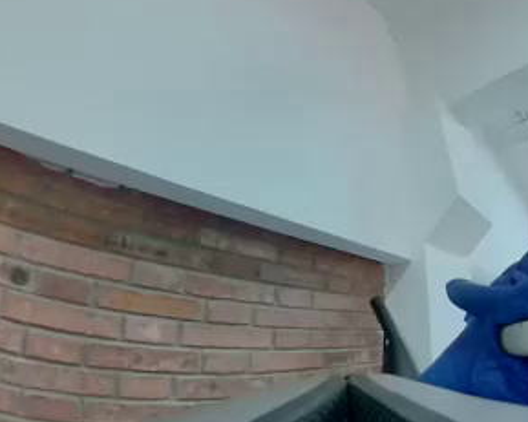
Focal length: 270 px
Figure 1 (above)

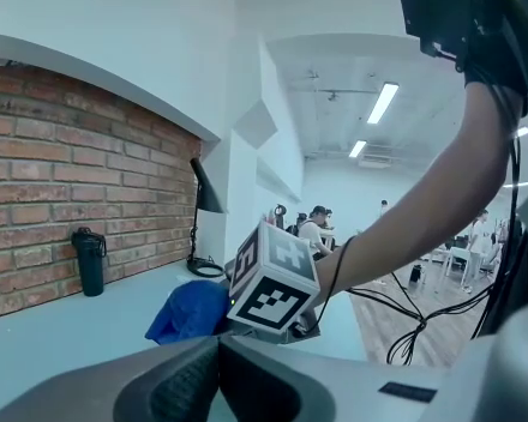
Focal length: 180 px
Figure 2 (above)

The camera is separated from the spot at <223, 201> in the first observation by 62cm.
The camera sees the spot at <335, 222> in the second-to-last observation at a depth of 83cm.
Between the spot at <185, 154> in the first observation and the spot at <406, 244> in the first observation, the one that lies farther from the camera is the spot at <406, 244> in the first observation.
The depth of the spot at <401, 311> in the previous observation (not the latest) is 97cm.
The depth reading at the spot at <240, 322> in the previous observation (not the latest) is 70cm.
